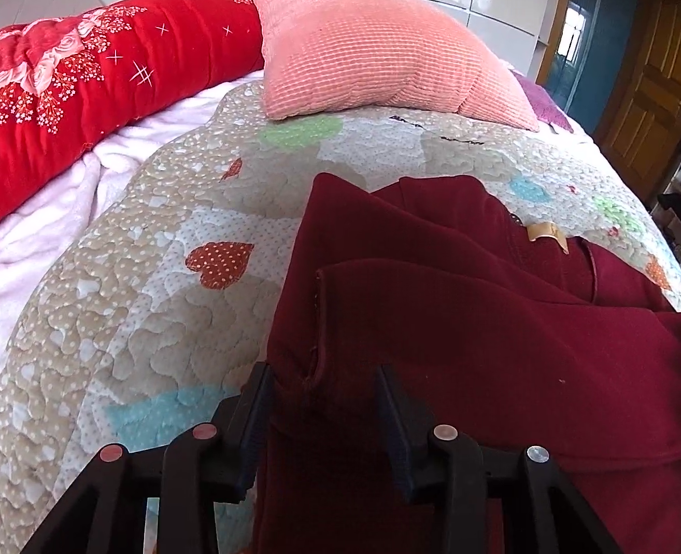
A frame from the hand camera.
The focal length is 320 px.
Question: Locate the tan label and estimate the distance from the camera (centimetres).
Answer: (547, 231), 23.5 cm

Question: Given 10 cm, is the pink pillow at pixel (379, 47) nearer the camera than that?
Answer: No

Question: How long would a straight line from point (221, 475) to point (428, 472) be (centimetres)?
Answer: About 5.0 cm

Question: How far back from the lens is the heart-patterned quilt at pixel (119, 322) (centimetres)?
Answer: About 15.9 cm

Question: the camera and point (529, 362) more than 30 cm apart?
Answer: No

